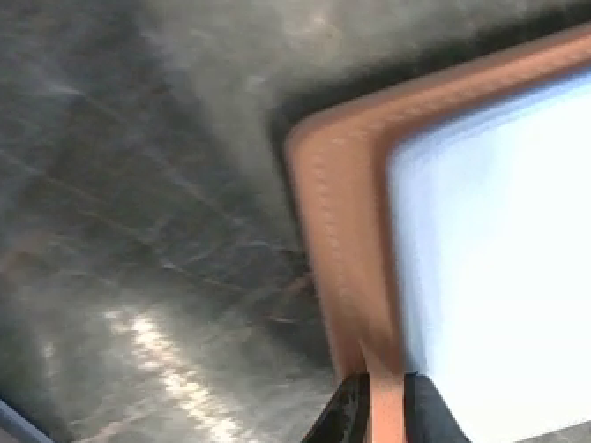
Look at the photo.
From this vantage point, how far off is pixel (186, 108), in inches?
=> Maybe 4.1 in.
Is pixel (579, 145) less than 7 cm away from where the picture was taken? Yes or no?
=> No
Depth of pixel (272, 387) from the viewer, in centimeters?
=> It's about 14.5 cm away.
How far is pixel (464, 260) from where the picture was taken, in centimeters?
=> The depth is 13.2 cm.
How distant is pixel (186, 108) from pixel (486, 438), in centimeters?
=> About 10.9 cm.
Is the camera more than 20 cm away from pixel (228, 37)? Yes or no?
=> No
